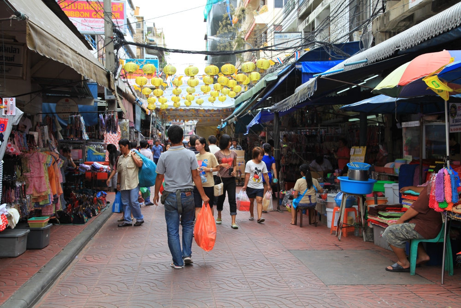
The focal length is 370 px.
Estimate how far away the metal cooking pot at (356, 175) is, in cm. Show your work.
Edge pixels: (347, 175), (368, 176)
True size: about 37.2 cm
Size in the image = sqrt((368 - 347)^2 + (176 - 175)^2) = 21 px
Distance from the camera = focal length * true size / size in the image = 370 * 37.2 / 21 = 655.4 cm
